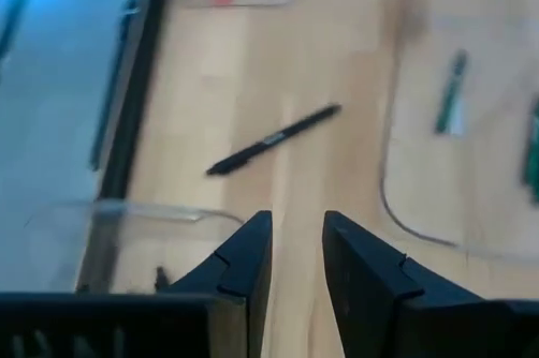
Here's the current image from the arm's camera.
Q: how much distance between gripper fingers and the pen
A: roughly 240 millimetres
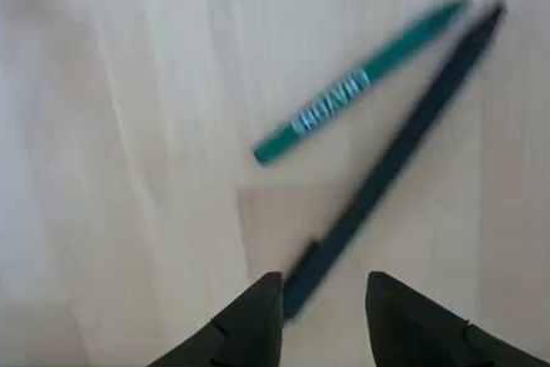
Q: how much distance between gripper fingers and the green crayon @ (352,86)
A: roughly 81 millimetres
